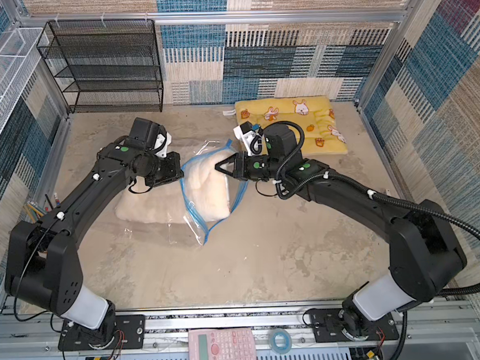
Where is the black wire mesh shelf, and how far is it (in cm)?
(100, 66), 110.8 cm
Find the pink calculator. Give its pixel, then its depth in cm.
(208, 349), 71.5 cm
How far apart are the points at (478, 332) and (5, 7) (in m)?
1.511
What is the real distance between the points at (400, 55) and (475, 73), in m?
0.305
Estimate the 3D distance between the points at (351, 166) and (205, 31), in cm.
66.8
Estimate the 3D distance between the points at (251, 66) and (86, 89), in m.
0.631
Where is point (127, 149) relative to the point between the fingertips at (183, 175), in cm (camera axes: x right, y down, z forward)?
-10.1, -8.1, -22.5
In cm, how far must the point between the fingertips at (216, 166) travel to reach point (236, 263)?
27.8
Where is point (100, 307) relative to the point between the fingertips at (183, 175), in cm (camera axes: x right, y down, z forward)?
-15.7, 24.0, -22.1
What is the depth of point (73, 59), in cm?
108.9
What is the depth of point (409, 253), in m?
0.445
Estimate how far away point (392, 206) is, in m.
0.501
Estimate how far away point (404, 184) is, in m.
1.028
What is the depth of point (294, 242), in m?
0.888
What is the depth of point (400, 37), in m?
1.008
